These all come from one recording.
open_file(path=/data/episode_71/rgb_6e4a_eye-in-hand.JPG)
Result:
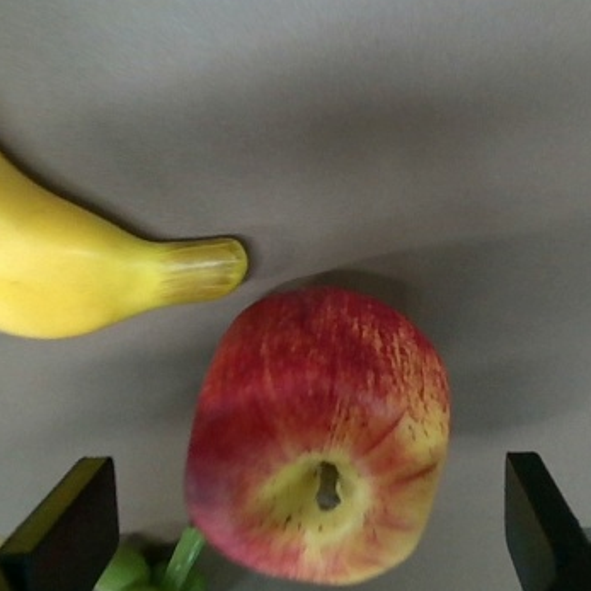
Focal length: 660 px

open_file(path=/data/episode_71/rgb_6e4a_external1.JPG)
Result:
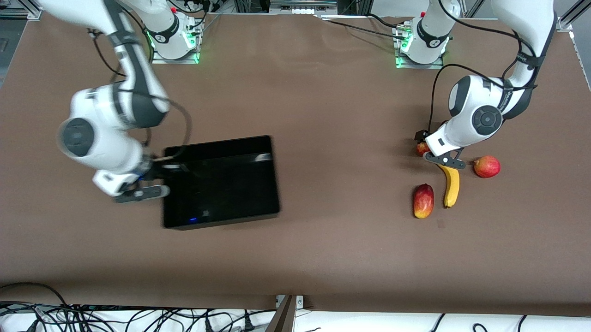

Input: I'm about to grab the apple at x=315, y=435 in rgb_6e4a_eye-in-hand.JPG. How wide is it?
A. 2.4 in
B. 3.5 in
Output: A. 2.4 in
